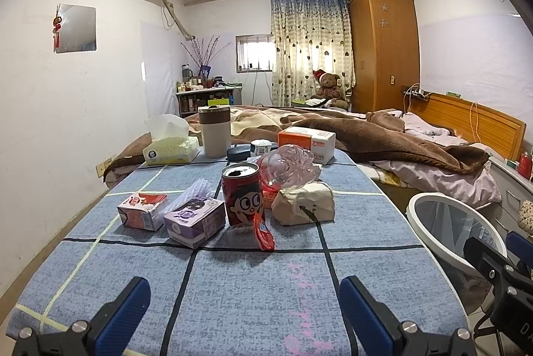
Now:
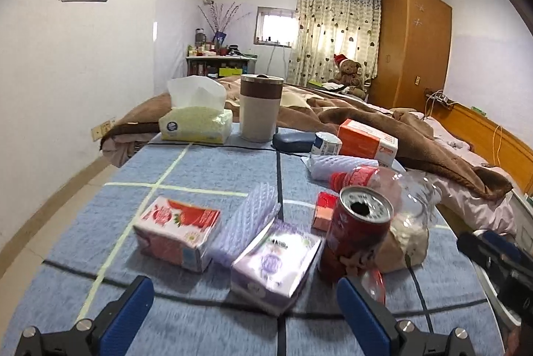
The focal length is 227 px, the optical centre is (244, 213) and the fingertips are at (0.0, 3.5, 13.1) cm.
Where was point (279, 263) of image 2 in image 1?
[191, 214]
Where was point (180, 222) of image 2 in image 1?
[144, 203]
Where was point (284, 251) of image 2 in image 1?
[198, 209]
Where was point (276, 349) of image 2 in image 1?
[187, 264]
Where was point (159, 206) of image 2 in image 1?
[133, 197]
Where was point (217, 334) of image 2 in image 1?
[156, 258]
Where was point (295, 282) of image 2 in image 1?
[196, 221]
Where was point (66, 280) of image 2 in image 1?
[77, 244]
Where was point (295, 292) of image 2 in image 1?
[199, 229]
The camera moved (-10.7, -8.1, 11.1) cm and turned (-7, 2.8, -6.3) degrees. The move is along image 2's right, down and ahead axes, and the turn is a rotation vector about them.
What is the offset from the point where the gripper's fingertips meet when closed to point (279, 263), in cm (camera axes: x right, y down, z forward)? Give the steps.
Match in image 1: (191, 214)
Lens distortion: small
Without the rotation = (191, 214) rotated by (7, -2.8, 6.3) degrees = (180, 179)
Shift in x = 180 - 279 = -99 px
Pixels from centre = 180 - 244 = -64 px
Depth = (focal length · move right - pixels from centre · move ahead) / shift = (227 · (-10.7) - (-64) · 11.1) / (-99) = (-2428.9 - (-710.4)) / (-99) = -1718.5 / (-99) = 17.4 cm
Right of the camera = (x - centre x) · depth / focal length = (279 - 244) · 17.4 / 227 = 2.7 cm
Down from the camera = (y - centre y) · depth / focal length = (263 - 213) · 17.4 / 227 = 3.8 cm
Offset = (right, down, depth) - fingertips = (2.7, 3.8, 17.4) - (0.0, 3.5, 13.1) = (2.7, 0.3, 4.3) cm
If I closed now, would that point be between the fingertips? no
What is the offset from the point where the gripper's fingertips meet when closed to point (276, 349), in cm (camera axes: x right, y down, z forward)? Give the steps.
Match in image 1: (187, 264)
Lens distortion: too large to triangulate
Depth ≈ 14.6 cm
Right of the camera ≈ 2.4 cm
Down from the camera ≈ 10.1 cm
Offset = (right, down, depth) - fingertips = (2.4, 10.1, 14.6) - (0.0, 3.5, 13.1) = (2.4, 6.6, 1.5) cm
If I closed now, would that point be between the fingertips? no
